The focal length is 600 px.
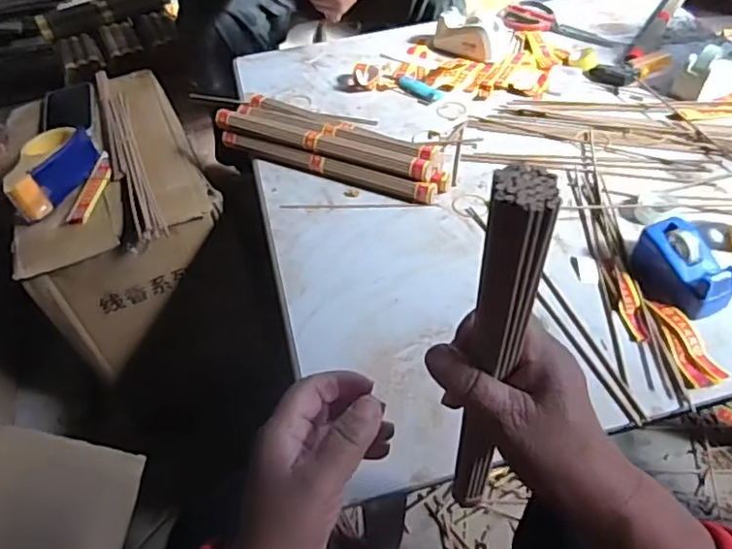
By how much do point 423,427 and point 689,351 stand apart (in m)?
0.269

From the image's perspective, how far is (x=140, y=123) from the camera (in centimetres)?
93.3

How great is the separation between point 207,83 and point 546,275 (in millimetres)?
762

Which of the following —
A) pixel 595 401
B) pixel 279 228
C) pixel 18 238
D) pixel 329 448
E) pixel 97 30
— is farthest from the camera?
pixel 97 30

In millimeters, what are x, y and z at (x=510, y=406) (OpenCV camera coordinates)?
(71, 65, 298)

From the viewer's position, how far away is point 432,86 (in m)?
0.909

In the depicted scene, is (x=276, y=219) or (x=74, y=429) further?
(x=74, y=429)

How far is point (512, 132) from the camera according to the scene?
0.826m

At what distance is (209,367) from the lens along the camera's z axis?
1092mm

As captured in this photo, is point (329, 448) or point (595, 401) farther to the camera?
point (595, 401)

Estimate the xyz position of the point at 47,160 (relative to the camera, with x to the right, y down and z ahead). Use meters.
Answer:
(-0.430, -0.155, 0.820)

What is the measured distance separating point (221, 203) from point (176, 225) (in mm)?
69

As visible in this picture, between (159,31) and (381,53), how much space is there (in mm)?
691

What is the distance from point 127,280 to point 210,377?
309mm

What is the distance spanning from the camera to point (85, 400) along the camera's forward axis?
1.120 meters

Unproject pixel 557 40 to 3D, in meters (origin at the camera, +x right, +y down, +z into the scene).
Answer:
(0.317, -0.387, 0.974)

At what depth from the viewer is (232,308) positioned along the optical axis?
1098mm

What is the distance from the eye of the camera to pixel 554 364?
0.299 metres

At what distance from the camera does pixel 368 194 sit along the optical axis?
2.511 ft

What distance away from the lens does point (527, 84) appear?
0.894 metres

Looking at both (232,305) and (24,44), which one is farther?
(24,44)

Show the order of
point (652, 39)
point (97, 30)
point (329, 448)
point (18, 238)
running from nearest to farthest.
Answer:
point (329, 448)
point (18, 238)
point (652, 39)
point (97, 30)

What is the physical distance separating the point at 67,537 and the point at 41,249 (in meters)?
0.383
